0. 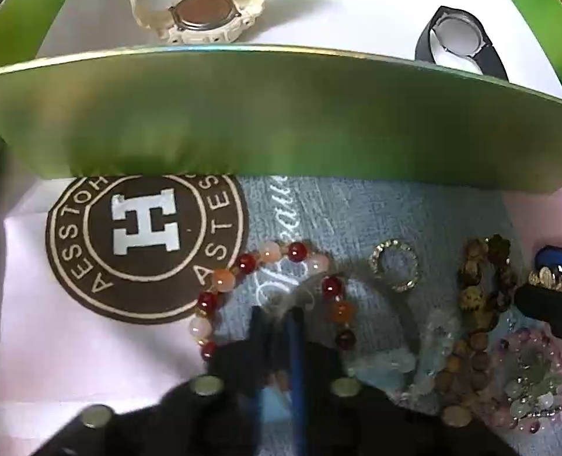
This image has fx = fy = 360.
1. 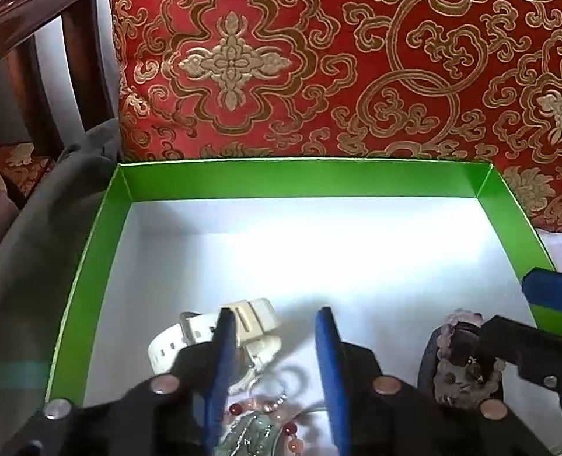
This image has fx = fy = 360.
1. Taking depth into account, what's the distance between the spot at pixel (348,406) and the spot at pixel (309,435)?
approx 13.1 centimetres
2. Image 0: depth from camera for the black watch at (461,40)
About 17.9 centimetres from the camera.
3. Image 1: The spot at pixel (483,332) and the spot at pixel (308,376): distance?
They're about 10.7 centimetres apart.
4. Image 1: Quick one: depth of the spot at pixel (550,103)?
Looks like 18.0 centimetres.
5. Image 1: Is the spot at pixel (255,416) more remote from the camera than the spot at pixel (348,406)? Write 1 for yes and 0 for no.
1
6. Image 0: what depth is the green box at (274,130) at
Depth: 11.8 centimetres.
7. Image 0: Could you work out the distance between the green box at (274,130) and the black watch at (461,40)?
That's roughly 15.3 centimetres.
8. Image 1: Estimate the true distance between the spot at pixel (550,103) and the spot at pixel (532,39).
It comes to 5.0 centimetres.
